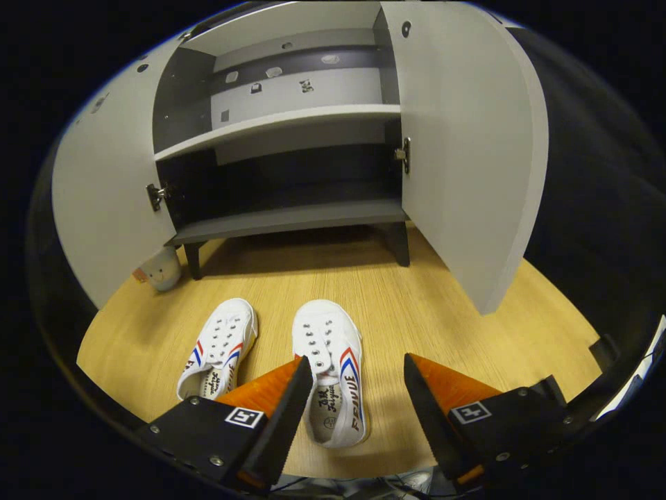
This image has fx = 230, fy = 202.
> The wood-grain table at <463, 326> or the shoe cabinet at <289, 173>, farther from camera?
shoe cabinet
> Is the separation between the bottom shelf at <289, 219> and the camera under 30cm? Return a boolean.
False
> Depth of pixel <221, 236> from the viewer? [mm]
380
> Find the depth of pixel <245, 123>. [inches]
10.9
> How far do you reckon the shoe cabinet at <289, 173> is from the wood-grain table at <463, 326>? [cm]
57.0
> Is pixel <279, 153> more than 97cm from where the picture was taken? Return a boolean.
False
